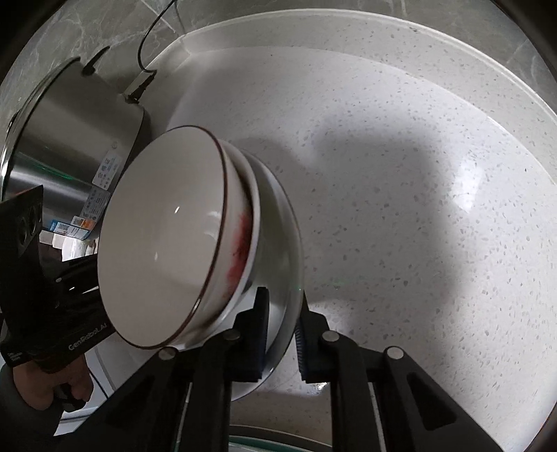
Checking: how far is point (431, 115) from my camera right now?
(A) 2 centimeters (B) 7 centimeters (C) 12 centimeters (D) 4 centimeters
C
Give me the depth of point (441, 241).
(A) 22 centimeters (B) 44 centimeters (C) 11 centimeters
C
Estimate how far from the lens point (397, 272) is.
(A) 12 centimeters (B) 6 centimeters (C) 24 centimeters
A
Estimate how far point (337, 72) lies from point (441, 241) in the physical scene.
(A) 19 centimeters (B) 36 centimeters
A
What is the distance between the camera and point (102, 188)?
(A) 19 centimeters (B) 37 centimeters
A
